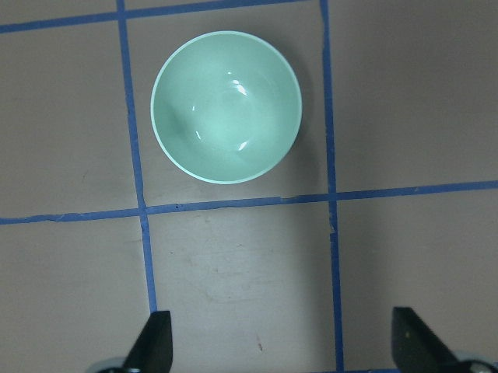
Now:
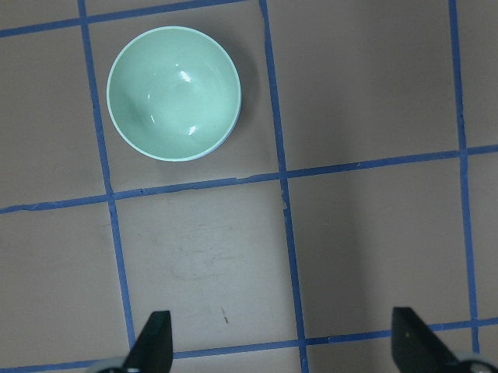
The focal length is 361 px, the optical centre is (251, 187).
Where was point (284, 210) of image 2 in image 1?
[331, 235]
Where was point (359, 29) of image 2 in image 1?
[428, 40]
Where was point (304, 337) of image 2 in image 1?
[343, 369]
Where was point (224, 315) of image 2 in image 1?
[258, 342]
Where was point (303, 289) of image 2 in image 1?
[345, 319]
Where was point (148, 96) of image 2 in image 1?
[192, 106]
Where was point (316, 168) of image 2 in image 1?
[369, 191]
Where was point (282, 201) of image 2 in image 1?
[329, 225]
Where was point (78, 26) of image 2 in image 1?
[115, 21]
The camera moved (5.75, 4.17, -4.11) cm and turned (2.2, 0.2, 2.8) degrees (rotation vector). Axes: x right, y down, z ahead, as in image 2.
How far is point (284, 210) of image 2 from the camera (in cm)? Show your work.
Match in image 1: (331, 235)
Lens distortion: small
Without the rotation = (331, 235) rotated by (-2.2, -0.2, -2.8) degrees = (333, 245)
Parallax in x = 333 - 284 = 49 px
Pixels from centre = 333 - 251 = 82 px
Depth = (focal length * move right - pixels from centre * move ahead) / parallax = (361 * 5.75 - 82 * (-4.11)) / 49 = (2075.75 - (-337.02)) / 49 = 2412.77 / 49 = 49.2 cm
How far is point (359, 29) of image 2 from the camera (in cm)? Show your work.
Match in image 1: (428, 40)
Lens distortion: small
Without the rotation = (428, 40) rotated by (-2.2, -0.2, -2.8) degrees = (417, 48)
Parallax in x = 417 - 359 = 58 px
Pixels from centre = 417 - 251 = 166 px
Depth = (focal length * move right - pixels from centre * move ahead) / parallax = (361 * 5.75 - 166 * (-4.11)) / 58 = (2075.75 - (-682.26)) / 58 = 2758.01 / 58 = 47.6 cm
